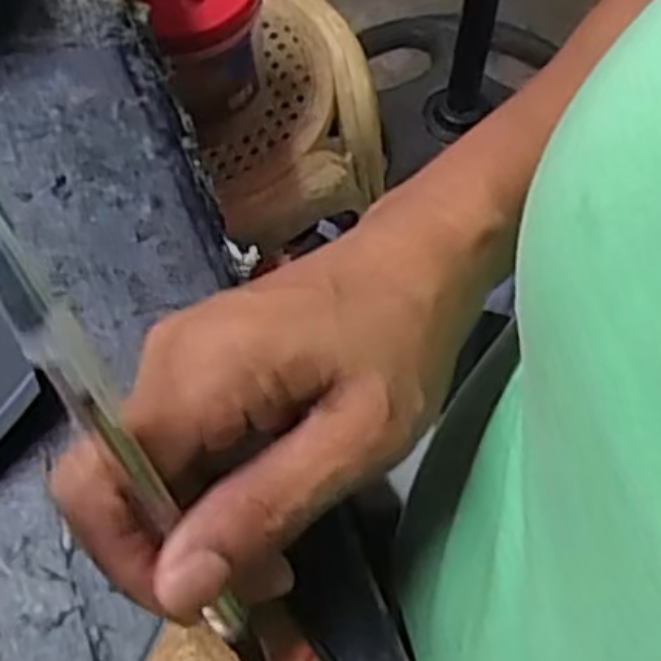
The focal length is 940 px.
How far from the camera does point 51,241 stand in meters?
0.333

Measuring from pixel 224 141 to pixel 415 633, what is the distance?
21.61 inches

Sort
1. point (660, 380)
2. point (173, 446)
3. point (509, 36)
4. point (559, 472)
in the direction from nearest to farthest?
point (660, 380)
point (559, 472)
point (173, 446)
point (509, 36)

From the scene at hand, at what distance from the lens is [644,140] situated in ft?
0.520

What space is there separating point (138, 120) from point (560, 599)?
242mm

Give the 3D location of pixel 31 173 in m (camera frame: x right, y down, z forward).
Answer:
(-0.110, -0.058, 0.346)

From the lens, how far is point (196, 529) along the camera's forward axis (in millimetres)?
210

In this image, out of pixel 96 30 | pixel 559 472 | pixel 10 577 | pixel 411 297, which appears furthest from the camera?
pixel 96 30

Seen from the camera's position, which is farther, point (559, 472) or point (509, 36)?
point (509, 36)

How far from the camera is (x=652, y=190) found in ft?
0.505

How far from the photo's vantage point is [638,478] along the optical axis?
0.512 ft

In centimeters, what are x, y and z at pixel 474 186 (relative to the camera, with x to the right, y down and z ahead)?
(4.0, -4.0, 26.2)

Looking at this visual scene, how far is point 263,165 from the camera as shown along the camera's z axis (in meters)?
0.747

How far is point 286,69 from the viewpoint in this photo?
2.606 feet

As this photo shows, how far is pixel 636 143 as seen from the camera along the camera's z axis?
16.0cm

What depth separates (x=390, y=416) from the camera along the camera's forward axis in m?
0.219

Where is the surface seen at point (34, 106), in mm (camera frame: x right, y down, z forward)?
(-114, -87, 362)

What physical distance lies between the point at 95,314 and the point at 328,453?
0.135 m

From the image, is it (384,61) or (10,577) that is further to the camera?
(384,61)

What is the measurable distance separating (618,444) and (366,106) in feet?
2.316

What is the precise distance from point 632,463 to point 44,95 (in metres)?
0.286

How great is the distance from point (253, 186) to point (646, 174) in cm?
60.1

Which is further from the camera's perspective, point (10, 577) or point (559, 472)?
point (10, 577)
